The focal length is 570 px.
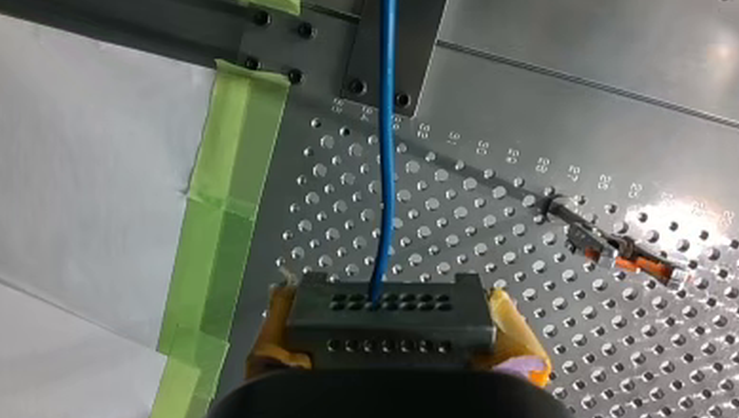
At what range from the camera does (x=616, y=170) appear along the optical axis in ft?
1.194

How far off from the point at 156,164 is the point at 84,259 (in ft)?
0.303

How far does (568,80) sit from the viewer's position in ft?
1.185

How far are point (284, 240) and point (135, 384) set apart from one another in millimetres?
163

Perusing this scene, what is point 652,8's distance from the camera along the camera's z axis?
34.9 cm

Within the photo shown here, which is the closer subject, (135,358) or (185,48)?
(185,48)

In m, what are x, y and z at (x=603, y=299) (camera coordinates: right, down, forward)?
(0.155, 0.060, 0.375)

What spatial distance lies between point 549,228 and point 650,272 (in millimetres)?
157

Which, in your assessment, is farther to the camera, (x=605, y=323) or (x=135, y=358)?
(x=135, y=358)

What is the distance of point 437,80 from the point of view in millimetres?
372

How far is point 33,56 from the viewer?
0.412m

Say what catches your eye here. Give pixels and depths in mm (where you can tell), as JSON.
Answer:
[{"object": "connector", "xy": [392, 318]}, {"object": "perforated table", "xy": [510, 107], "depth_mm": 368}, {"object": "orange-tipped clip", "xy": [631, 259], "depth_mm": 218}, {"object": "dark bracket", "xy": [409, 31], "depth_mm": 367}, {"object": "blue cable", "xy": [386, 154]}]

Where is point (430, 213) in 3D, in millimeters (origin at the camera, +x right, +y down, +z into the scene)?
(41, 3, 384)

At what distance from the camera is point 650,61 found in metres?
0.353

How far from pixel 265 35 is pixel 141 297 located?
0.681 ft

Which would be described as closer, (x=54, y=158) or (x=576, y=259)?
(x=576, y=259)

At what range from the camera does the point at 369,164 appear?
15.17 inches

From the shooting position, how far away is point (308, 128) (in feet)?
1.271
